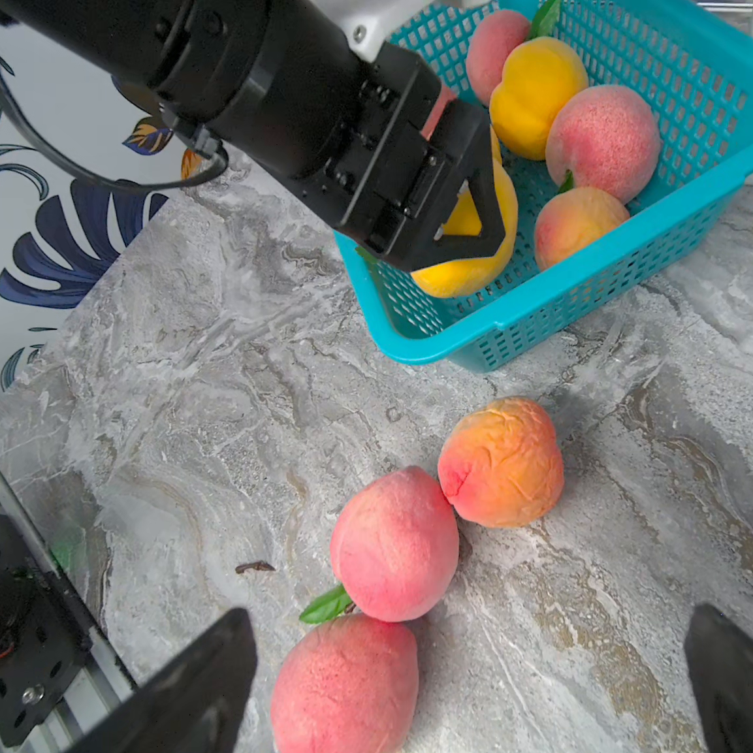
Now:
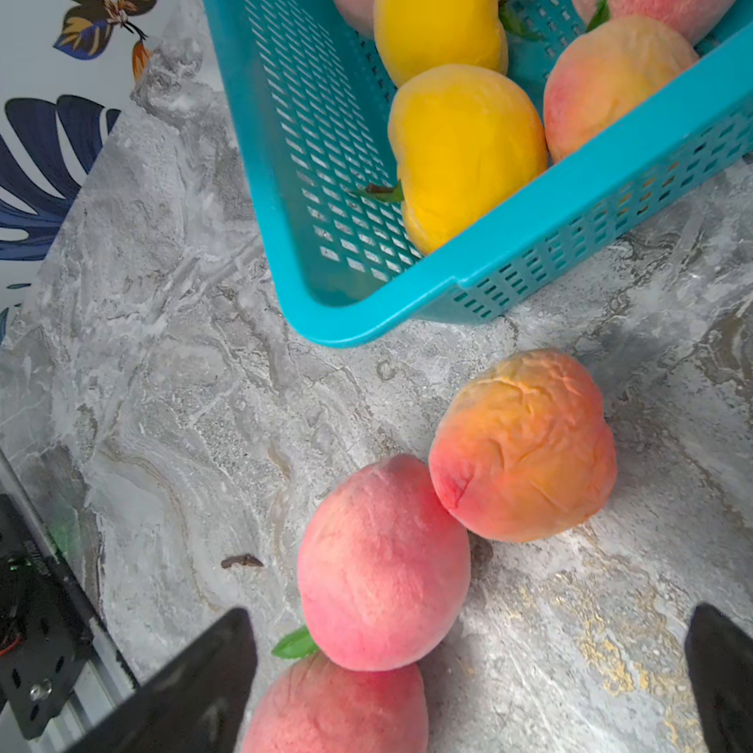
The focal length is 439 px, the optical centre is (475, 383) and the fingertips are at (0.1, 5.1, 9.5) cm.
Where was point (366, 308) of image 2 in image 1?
[430, 341]
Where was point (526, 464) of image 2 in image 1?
[506, 464]
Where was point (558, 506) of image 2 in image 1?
[524, 495]
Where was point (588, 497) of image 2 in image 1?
[545, 492]
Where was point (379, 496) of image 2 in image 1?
[402, 487]
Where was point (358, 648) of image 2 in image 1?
[383, 591]
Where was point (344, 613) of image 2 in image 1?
[376, 562]
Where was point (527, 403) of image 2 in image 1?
[507, 425]
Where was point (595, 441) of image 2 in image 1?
[550, 454]
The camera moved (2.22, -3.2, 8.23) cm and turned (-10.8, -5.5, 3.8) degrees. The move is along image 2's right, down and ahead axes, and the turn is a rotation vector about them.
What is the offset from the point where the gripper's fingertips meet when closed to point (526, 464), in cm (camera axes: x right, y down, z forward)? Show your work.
In image 1: (506, 464)
Lens distortion: small
Without the rotation = (506, 464) rotated by (10.8, 5.5, -3.8) degrees = (551, 377)
Disparity in y = 377 − 464 = -87 px
Pixels from centre = 377 − 383 = -6 px
Depth = (focal length × move down − pixels from centre × move ahead) ÷ disparity = (439 × (-3.2) − (-6) × 8.23) ÷ (-87) = (-1404.8 − (-49.38)) ÷ (-87) = -1355.42 ÷ (-87) = 15.6 cm
Right of the camera ≈ 1.8 cm
Down from the camera ≈ 2.7 cm
Offset = (right, down, depth) − fingertips = (1.8, 2.7, 15.6) − (0.1, 5.1, 9.5) = (1.7, -2.4, 6.1) cm
Between the fingers? no
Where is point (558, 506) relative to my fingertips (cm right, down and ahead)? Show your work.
In image 1: (524, 495)
Lens distortion: small
Without the rotation = (524, 495) rotated by (10.8, 5.5, -3.8) degrees = (570, 406)
Disparity in y = 406 − 506 = -100 px
Pixels from centre = 406 − 383 = 23 px
Depth = (focal length × move down − pixels from centre × move ahead) ÷ disparity = (439 × (-3.2) − 23 × 8.23) ÷ (-100) = (-1404.8 − 189.29) ÷ (-100) = -1594.09 ÷ (-100) = 15.9 cm
Right of the camera ≈ 3.0 cm
Down from the camera ≈ 4.2 cm
Offset = (right, down, depth) − fingertips = (3.0, 4.2, 15.9) − (0.1, 5.1, 9.5) = (2.9, -0.9, 6.4) cm
Between the fingers? no
